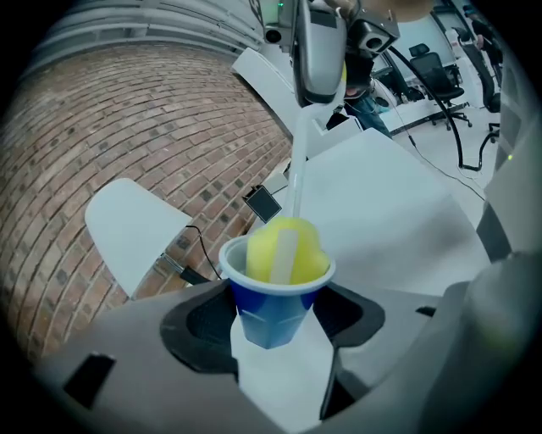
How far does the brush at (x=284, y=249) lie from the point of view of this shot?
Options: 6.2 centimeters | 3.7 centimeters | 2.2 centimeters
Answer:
6.2 centimeters
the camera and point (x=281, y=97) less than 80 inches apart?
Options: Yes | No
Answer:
Yes
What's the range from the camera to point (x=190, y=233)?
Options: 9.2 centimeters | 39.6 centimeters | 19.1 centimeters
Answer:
39.6 centimeters
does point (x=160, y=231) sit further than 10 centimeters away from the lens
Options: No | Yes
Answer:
Yes
